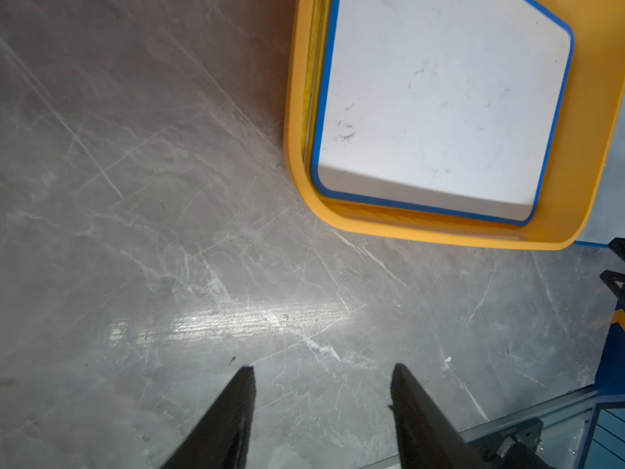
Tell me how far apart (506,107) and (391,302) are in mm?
226

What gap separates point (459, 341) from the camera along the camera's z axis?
1.130 ft

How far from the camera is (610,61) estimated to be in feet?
0.833

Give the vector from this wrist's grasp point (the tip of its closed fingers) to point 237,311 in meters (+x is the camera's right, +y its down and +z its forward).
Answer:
(-0.069, 0.014, 0.137)

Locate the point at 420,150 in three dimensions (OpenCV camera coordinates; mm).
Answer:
(99, -72, 234)

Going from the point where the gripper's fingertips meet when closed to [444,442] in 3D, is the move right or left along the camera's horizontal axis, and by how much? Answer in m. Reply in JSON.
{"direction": "right", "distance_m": 0.026}

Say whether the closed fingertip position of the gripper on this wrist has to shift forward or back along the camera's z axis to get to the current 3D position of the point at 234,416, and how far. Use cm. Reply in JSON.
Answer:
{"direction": "back", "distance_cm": 2.1}

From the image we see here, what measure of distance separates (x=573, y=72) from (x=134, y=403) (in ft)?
1.757

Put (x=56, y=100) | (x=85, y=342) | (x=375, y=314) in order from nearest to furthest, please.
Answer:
(x=56, y=100) → (x=85, y=342) → (x=375, y=314)

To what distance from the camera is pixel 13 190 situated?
169mm

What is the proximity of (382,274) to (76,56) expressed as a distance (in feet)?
0.931

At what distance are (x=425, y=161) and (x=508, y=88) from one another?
0.122 m

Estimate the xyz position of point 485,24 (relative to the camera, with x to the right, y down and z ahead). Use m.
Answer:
(0.160, -0.181, 0.231)

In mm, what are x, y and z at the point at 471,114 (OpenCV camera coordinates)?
(155, -109, 246)

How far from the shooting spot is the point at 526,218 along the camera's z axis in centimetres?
30.6

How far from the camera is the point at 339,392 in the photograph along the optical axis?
29.0 cm

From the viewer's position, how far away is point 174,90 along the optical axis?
0.608 feet

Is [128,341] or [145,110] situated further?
[128,341]

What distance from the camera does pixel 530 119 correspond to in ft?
0.902

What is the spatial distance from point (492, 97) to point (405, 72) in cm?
10.7

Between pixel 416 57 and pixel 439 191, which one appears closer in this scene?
pixel 416 57

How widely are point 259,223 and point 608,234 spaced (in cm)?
59.7

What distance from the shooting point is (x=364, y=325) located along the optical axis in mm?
283

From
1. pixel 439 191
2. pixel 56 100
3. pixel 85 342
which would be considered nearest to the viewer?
pixel 56 100

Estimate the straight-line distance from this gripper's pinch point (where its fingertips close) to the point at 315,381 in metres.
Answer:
0.203

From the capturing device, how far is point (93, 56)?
0.168m
